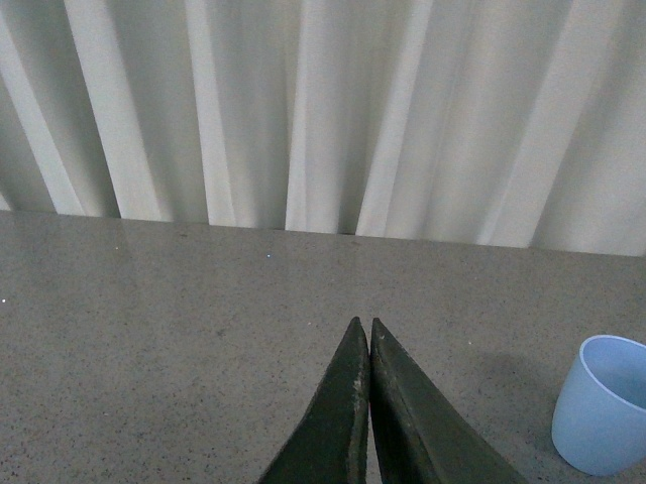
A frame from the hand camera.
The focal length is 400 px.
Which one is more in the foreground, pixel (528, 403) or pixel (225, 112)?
pixel (528, 403)
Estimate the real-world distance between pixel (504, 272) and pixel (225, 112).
approx 0.467 metres
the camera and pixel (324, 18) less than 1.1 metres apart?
yep
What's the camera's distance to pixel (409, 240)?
Its depth is about 0.673 metres.
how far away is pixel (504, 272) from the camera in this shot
0.601 metres.
